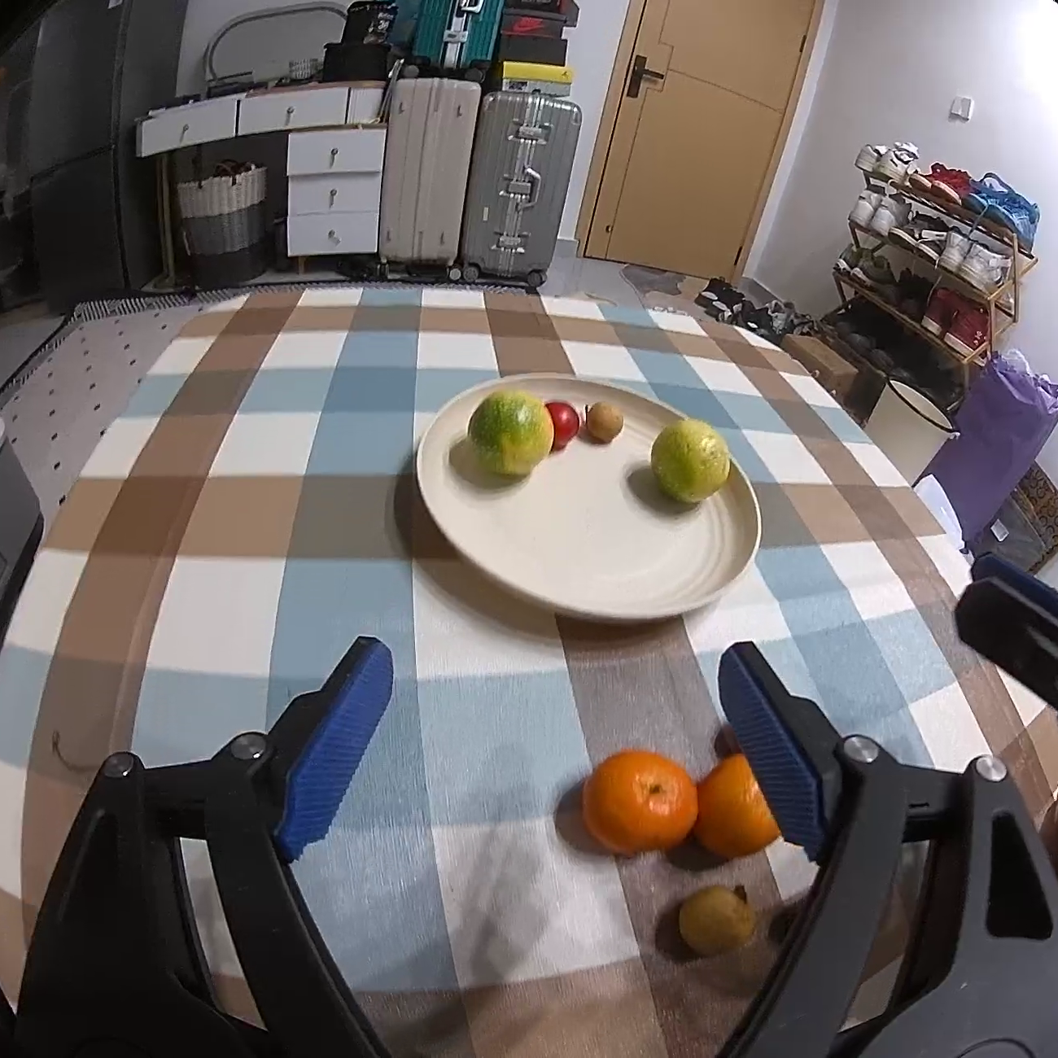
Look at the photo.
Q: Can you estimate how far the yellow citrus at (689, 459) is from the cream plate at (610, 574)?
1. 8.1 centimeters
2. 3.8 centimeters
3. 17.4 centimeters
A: 1.
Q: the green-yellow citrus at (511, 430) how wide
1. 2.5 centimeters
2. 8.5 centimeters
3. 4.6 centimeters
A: 3.
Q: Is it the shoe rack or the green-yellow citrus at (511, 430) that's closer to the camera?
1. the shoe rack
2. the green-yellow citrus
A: 2.
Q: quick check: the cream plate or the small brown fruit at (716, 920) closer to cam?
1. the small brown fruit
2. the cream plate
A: 1.
